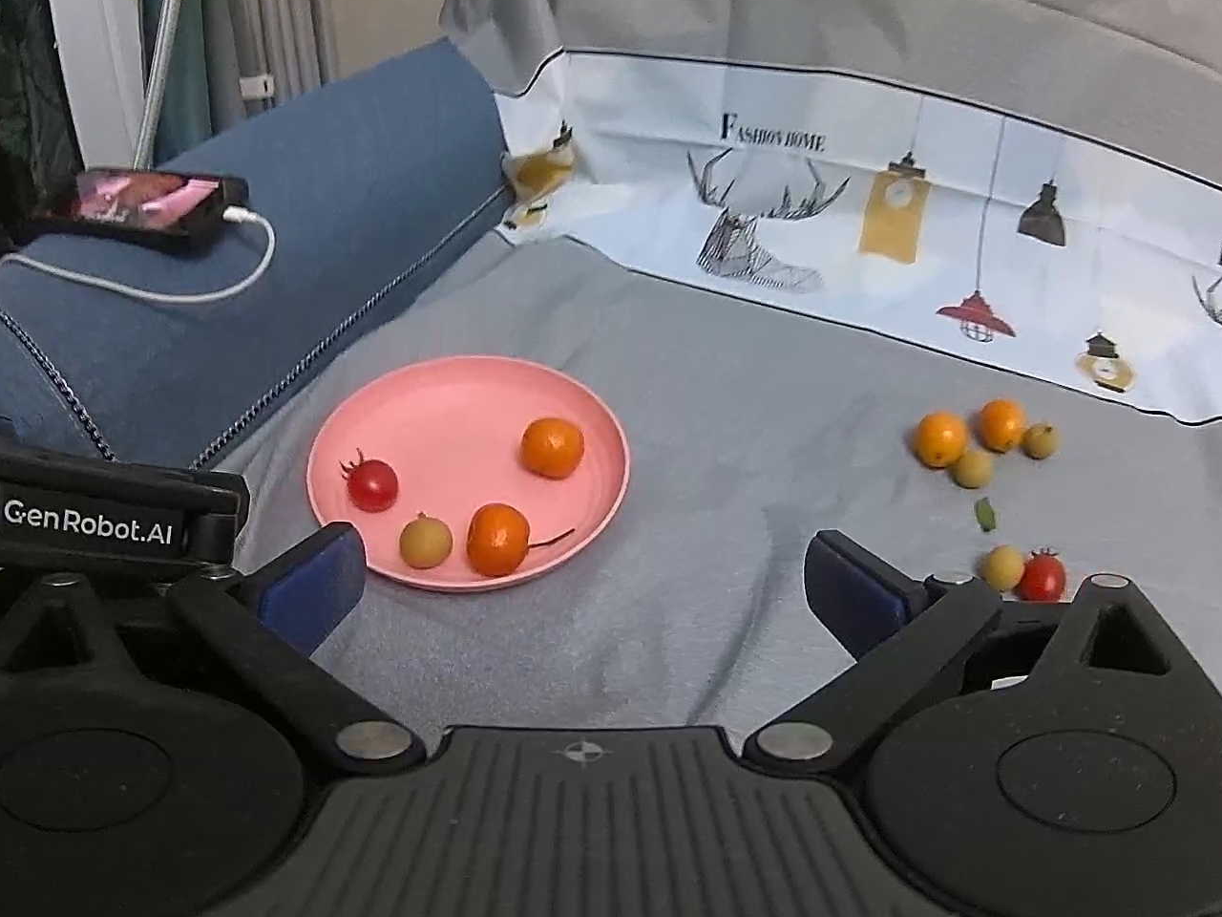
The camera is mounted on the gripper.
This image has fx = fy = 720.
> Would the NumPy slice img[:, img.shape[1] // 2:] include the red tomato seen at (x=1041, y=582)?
yes
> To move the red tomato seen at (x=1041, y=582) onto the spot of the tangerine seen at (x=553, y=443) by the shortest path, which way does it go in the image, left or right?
left
